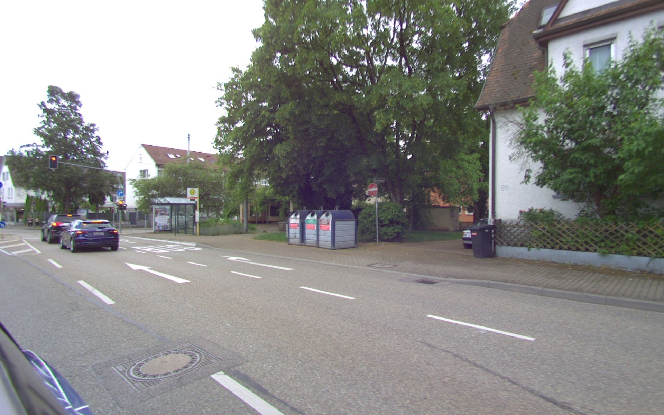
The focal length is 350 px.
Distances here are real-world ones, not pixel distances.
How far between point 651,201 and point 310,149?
13339 mm

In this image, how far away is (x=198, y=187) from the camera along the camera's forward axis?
2960cm

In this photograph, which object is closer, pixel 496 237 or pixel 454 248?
pixel 496 237

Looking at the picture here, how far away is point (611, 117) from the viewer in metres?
7.74

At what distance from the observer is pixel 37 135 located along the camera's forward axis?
42.5 meters

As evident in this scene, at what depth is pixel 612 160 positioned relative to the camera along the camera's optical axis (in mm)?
8088

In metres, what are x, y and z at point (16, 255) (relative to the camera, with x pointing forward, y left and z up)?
(15.98, 14.39, -2.19)

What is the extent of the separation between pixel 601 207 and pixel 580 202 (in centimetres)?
72

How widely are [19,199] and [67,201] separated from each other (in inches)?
794

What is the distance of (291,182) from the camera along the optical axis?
2109 centimetres

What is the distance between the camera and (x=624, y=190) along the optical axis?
316 inches

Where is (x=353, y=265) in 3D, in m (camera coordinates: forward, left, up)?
(10.97, -0.86, -1.84)

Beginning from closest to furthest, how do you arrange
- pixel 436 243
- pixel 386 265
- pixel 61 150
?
pixel 386 265 → pixel 436 243 → pixel 61 150

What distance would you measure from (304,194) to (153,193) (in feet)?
43.7

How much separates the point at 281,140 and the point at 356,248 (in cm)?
808

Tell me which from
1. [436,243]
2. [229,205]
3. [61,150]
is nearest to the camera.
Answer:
[436,243]

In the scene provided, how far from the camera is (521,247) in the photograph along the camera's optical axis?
1046 cm

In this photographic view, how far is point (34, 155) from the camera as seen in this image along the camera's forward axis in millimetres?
40281

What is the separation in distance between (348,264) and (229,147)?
477 inches

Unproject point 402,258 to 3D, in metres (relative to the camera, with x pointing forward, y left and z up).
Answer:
(12.47, -2.72, -1.84)

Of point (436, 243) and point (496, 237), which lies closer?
point (496, 237)

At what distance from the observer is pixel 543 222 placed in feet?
32.9

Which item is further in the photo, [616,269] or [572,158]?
[572,158]
